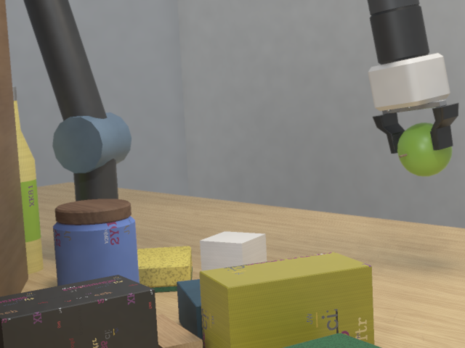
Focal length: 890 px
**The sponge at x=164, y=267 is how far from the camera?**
Approx. 97.0 cm

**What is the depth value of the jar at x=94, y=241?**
Approx. 88.6 cm

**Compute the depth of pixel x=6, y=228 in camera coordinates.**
Approx. 93.8 cm

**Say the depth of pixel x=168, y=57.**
Approx. 440.0 cm

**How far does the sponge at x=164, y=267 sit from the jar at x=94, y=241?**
Approx. 11.1 cm

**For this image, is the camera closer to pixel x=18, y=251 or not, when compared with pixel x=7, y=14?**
Yes

